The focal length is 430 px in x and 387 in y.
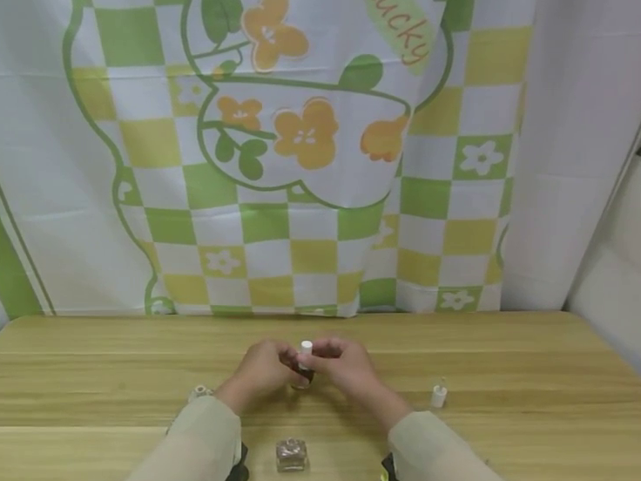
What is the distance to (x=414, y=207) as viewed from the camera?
2.257ft

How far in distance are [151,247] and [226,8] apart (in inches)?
15.45

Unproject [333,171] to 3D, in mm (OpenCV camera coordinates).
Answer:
(17, -104, 588)

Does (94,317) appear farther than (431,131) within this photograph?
Yes

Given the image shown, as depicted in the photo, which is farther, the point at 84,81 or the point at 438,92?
the point at 438,92

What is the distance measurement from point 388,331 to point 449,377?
122 millimetres

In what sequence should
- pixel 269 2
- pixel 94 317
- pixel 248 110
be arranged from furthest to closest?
1. pixel 94 317
2. pixel 248 110
3. pixel 269 2

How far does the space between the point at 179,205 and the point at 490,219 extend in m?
0.468

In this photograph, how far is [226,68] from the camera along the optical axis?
518mm

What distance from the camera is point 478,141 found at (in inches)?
24.27

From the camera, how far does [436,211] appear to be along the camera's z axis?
0.685 meters

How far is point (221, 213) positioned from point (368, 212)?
215 millimetres

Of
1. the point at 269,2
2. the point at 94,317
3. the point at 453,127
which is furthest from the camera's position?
the point at 94,317

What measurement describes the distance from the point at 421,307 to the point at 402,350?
129mm

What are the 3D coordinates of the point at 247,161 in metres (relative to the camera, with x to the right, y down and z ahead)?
(-0.102, -0.122, 0.585)

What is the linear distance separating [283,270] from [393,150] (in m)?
0.261

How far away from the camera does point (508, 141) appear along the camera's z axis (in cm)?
62.3

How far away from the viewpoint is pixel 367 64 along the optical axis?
20.54 inches

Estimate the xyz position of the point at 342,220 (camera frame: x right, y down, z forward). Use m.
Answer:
(0.032, -0.033, 0.640)

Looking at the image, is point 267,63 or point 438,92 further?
point 438,92

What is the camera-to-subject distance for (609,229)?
0.752 m

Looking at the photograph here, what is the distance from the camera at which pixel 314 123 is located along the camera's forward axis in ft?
1.801

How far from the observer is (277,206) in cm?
61.9
